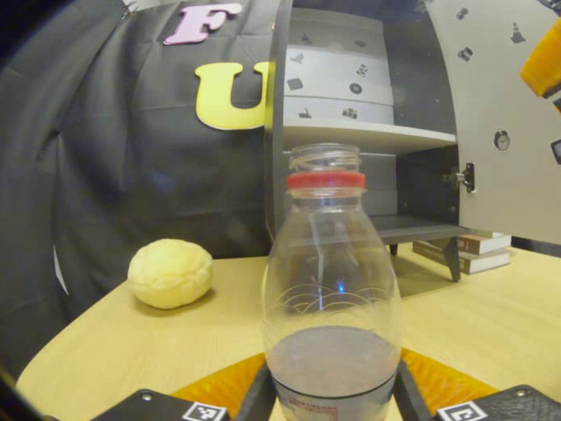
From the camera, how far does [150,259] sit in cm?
41.7

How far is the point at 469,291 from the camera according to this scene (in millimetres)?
377

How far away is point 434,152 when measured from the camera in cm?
49.4

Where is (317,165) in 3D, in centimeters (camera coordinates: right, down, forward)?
(1.4, -2.1, 10.0)

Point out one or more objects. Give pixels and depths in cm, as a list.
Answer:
- bench [514,326]: 22.7 cm
- bottle [331,310]: 9.0 cm
- open cabinet [336,108]: 66.1 cm

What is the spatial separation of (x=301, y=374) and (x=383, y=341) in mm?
39

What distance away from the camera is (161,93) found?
0.732 meters

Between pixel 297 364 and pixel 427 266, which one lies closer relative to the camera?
pixel 297 364

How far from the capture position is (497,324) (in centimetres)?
25.0

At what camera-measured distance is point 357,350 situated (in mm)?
86

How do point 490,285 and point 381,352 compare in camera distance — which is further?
point 490,285

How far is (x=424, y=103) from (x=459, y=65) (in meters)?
0.168

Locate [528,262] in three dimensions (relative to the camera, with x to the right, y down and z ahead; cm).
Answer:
(66.5, 15.5, 45.0)

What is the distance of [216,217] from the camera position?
2.514ft

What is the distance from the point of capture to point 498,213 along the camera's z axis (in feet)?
1.024

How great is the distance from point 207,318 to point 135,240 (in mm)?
496

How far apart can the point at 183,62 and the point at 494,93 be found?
3.076ft

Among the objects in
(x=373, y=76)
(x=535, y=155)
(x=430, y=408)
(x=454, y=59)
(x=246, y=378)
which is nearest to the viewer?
(x=430, y=408)
